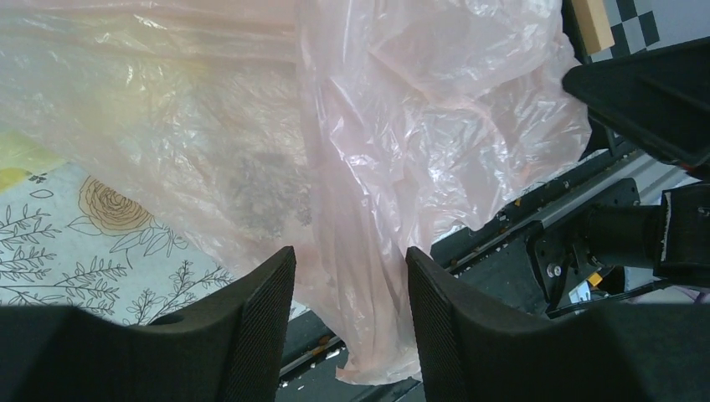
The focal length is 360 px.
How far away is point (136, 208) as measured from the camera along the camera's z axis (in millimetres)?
212

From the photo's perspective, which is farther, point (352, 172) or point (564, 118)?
point (564, 118)

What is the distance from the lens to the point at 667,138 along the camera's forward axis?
18.6 cm

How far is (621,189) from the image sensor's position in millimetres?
420

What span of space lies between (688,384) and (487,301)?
0.200 feet

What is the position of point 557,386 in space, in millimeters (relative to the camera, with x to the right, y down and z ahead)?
(25, 22, 44)

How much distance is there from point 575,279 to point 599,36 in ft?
0.794

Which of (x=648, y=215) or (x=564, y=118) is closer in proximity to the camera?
(x=564, y=118)

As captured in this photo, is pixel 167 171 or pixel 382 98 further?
pixel 167 171

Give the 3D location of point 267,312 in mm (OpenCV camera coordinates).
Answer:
(-24, 29, 97)

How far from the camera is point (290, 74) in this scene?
0.845 ft

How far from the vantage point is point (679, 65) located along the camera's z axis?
0.591 feet

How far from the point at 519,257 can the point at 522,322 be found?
31.2 cm

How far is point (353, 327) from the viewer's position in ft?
0.453

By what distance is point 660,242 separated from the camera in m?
0.311

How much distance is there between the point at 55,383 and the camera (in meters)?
0.033

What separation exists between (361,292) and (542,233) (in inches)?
11.28

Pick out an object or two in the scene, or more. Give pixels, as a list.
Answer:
- pink bag (403, 125)
